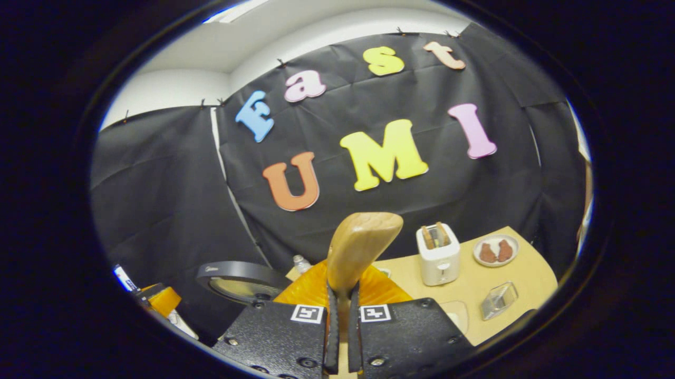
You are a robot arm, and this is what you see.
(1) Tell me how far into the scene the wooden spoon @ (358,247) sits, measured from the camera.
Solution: 8.0 centimeters
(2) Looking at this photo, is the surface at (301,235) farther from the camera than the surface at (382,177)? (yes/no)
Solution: yes
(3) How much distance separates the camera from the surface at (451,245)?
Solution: 41.5 centimeters
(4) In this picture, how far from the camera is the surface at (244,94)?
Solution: 76.1 centimeters
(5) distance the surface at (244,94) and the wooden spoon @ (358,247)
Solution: 117.1 centimeters
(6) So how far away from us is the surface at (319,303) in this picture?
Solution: 7.7 centimeters
